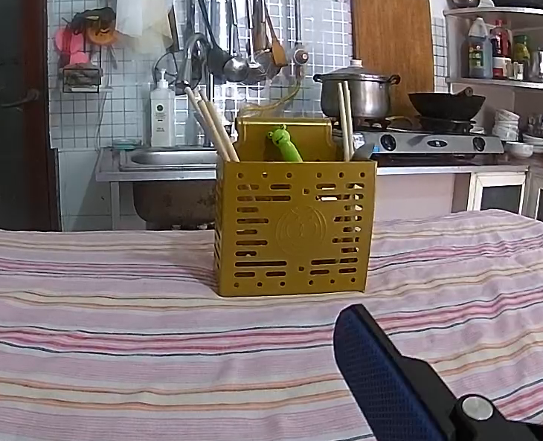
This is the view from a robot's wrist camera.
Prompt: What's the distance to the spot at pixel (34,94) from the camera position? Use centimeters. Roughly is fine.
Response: 146 cm

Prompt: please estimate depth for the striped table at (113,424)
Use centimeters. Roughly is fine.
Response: 24 cm

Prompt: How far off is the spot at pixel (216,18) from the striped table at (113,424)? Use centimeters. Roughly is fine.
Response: 153 cm

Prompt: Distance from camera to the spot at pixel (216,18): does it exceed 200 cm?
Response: no

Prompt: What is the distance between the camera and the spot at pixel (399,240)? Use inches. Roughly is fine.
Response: 23 in

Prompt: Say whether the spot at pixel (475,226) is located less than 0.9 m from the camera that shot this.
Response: yes

